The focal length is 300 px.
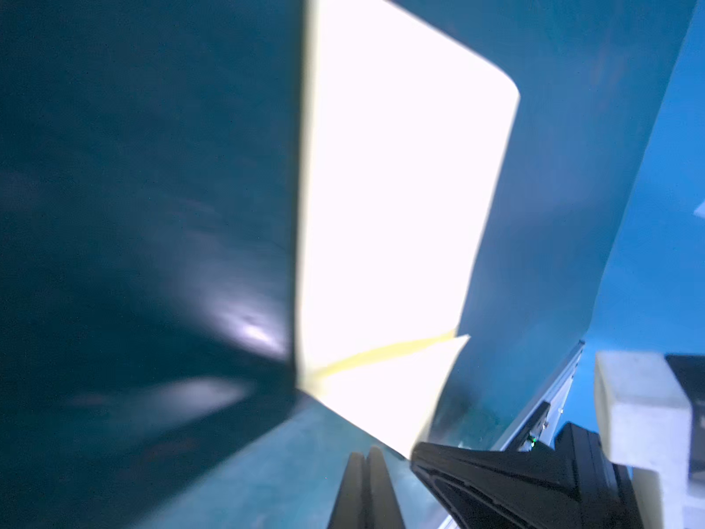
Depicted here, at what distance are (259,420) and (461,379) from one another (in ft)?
0.476

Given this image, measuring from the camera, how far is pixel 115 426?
0.071 meters

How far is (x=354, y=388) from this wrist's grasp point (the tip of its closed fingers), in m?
0.032

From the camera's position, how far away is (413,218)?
0.114m

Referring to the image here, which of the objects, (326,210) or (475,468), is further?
(475,468)

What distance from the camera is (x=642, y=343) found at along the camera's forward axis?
39.3 cm

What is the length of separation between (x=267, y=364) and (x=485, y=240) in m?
0.125

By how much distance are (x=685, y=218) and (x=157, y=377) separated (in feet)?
1.737

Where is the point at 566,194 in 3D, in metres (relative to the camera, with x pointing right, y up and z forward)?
(0.163, 0.049, 0.218)

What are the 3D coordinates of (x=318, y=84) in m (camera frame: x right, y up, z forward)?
(-0.008, 0.043, 0.077)

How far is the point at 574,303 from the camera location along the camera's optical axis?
13.78 inches

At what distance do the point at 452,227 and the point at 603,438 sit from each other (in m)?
0.093

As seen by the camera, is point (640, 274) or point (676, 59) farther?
point (640, 274)

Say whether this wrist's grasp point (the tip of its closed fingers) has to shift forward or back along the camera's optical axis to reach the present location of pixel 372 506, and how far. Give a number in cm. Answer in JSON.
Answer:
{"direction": "back", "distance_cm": 2.6}

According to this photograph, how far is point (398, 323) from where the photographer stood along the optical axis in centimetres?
12.9

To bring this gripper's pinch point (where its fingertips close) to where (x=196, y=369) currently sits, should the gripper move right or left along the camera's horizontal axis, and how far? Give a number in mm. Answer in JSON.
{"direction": "left", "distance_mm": 45}

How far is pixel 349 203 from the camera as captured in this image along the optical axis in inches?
3.68

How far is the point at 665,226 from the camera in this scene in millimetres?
353

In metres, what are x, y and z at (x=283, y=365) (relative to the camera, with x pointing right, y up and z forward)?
(-0.022, -0.031, 0.097)

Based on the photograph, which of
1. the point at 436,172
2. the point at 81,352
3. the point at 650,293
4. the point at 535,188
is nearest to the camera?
the point at 81,352

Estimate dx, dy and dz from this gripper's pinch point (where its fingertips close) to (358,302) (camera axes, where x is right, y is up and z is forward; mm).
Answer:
(-1, 41, 18)

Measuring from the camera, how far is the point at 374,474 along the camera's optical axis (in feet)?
0.248

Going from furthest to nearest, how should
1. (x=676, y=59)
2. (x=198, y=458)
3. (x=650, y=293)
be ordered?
(x=650, y=293) → (x=676, y=59) → (x=198, y=458)

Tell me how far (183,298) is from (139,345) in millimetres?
13

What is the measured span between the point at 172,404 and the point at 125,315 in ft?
0.088

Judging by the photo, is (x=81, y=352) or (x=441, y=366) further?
(x=441, y=366)

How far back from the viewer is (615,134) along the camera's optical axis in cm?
26.3
